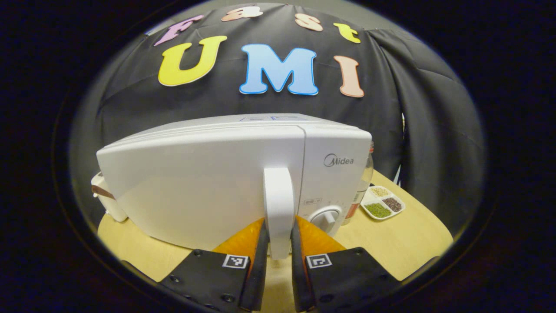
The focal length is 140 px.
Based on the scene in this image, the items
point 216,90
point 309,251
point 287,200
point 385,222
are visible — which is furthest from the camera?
point 216,90

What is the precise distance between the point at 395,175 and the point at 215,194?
1170 millimetres

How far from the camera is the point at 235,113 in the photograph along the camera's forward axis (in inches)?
22.62

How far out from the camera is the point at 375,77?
2.011 feet

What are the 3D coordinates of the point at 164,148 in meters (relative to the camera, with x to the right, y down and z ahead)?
(-0.116, -0.012, 0.107)

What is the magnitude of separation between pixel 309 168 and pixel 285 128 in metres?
0.051

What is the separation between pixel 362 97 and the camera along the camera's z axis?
0.671 m

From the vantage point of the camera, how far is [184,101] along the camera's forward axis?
47.8 centimetres

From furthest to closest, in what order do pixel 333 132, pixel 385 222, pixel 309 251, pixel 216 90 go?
1. pixel 216 90
2. pixel 385 222
3. pixel 333 132
4. pixel 309 251

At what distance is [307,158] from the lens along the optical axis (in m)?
0.131

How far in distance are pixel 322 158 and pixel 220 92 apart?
59.5cm

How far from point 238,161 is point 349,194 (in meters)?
0.145

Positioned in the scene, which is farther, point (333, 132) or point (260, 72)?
point (260, 72)

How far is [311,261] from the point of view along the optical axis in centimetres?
6.0

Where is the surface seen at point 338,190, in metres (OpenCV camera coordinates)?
(0.074, 0.044, 0.154)

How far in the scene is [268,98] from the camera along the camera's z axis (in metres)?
0.587

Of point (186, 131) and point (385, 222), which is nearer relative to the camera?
point (186, 131)

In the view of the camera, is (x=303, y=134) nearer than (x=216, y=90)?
Yes

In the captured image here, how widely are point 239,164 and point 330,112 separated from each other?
0.715 metres

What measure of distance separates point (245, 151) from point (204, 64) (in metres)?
0.668

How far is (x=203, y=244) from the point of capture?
0.174 metres

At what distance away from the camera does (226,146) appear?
11.7 cm

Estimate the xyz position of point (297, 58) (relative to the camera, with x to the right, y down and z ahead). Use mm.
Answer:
(99, -585, 528)
